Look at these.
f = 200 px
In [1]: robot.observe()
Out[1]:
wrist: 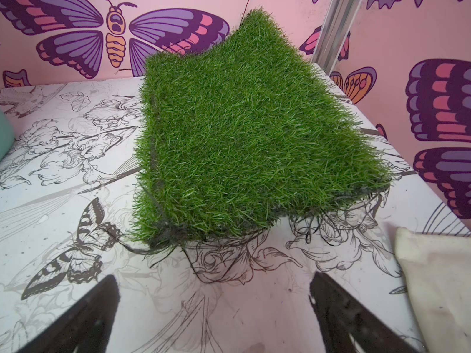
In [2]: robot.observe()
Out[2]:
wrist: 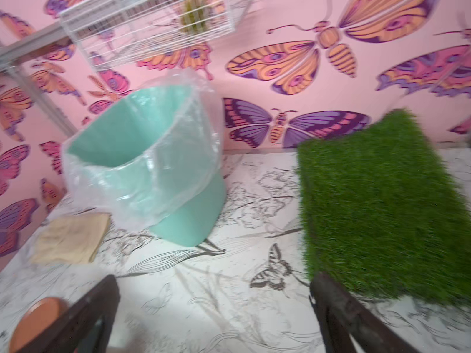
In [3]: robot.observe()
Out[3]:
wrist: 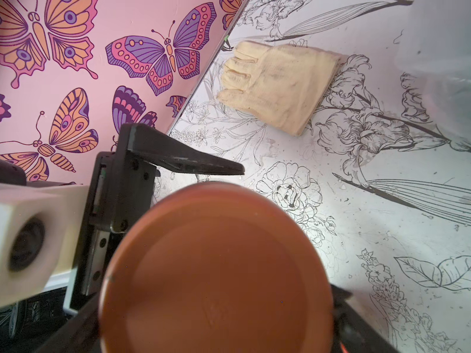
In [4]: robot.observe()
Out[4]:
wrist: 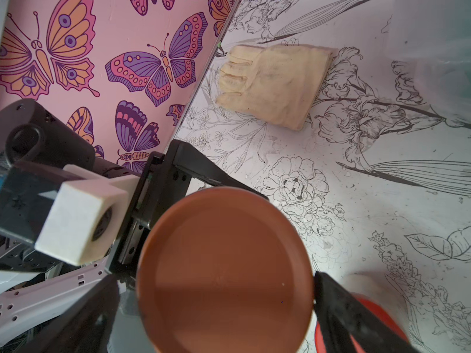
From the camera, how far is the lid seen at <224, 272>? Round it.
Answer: Approx. 0.09 metres
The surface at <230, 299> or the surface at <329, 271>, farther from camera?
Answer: The surface at <329, 271>
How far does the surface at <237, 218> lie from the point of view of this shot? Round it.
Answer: Approx. 0.09 metres
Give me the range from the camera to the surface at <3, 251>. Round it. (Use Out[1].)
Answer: Approx. 0.16 metres
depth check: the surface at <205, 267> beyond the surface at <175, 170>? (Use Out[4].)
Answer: No
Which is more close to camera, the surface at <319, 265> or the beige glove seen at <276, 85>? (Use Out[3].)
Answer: The surface at <319, 265>
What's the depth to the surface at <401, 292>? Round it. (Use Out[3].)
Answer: Approx. 0.26 metres
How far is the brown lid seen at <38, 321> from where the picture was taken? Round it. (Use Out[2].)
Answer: Approx. 0.29 metres
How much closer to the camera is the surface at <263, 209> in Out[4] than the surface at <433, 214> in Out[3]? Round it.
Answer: 0.16 metres
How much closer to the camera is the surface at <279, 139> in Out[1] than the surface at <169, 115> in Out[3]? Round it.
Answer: 0.40 metres
